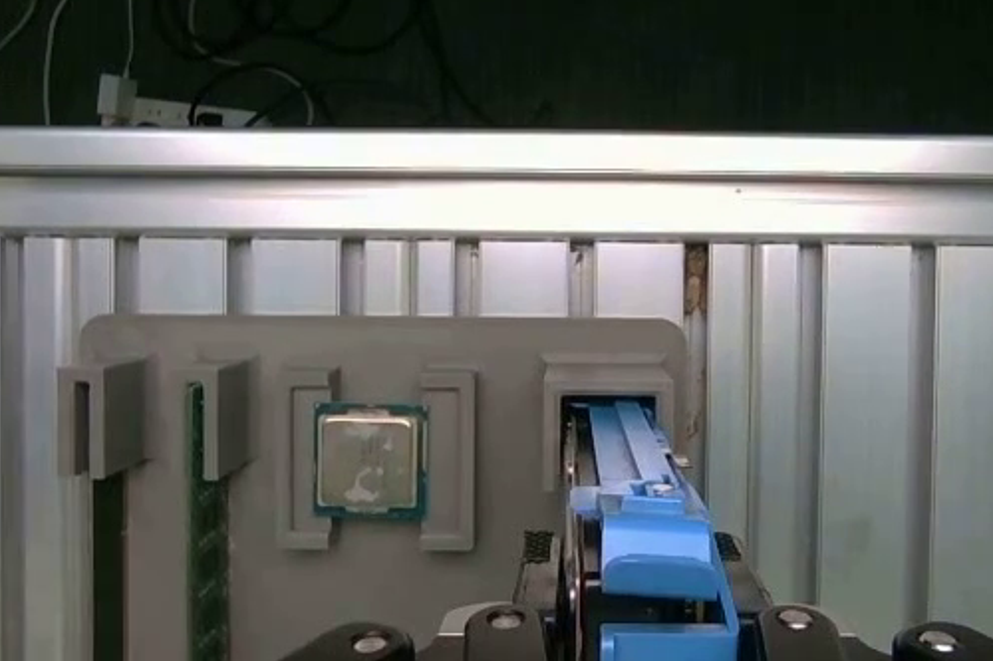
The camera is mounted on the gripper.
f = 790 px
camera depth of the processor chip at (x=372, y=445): 25.3 cm
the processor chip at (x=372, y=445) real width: 3.4 cm
